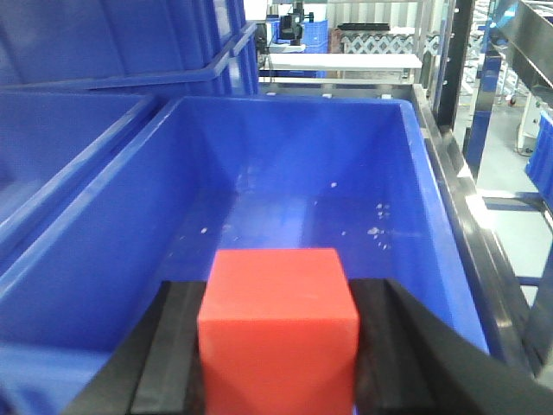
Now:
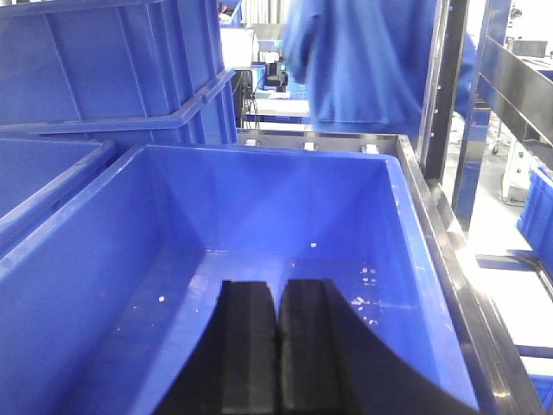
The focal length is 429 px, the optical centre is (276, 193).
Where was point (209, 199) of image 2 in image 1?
[240, 145]
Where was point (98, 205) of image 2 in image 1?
[150, 148]
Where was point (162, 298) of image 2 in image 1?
[204, 230]
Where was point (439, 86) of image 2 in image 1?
[452, 35]
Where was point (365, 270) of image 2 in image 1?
[379, 205]
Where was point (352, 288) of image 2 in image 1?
[368, 220]
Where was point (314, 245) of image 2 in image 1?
[334, 184]
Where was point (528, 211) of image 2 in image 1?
[536, 155]
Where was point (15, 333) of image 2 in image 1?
[100, 247]
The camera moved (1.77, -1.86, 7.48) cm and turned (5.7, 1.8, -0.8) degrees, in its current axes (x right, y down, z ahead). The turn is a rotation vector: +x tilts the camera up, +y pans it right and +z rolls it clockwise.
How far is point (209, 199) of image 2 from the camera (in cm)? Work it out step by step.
Match in image 1: (240, 145)
Lens distortion: small
Without the rotation = (240, 145) rotated by (-5.7, -1.8, 0.8) degrees = (227, 187)
Parallax in x = 227 − 209 = 18 px
Pixels from centre = 227 − 276 = -49 px
Depth = (focal length × move right − pixels from centre × move ahead) ÷ parallax = (429 × 1.77 − (-49) × 7.48) ÷ 18 = (759.33 − (-366.52)) ÷ 18 = 1125.85 ÷ 18 = 62.5 cm
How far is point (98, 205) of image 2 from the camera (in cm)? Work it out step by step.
Match in image 1: (150, 148)
Lens distortion: small
Without the rotation = (150, 148) rotated by (-5.7, -1.8, 0.8) degrees = (136, 189)
Parallax in x = 136 − 98 = 38 px
Pixels from centre = 136 − 276 = -140 px
Depth = (focal length × move right − pixels from centre × move ahead) ÷ parallax = (429 × 1.77 − (-140) × 7.48) ÷ 38 = (759.33 − (-1047.2)) ÷ 38 = 1806.53 ÷ 38 = 47.5 cm
